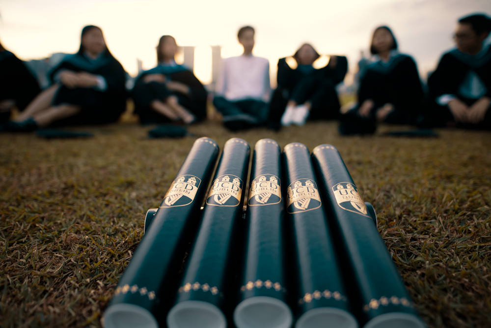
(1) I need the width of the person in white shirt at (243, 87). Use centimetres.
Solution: 48.9 cm
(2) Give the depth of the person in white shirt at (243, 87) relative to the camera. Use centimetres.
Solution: 270.2 cm
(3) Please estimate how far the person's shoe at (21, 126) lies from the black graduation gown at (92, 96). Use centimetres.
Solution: 51.9 cm
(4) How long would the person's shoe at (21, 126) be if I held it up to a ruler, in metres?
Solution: 0.226 m
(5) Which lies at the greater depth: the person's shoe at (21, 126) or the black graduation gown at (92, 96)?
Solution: the black graduation gown
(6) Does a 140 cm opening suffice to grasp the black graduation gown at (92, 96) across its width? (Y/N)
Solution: Y
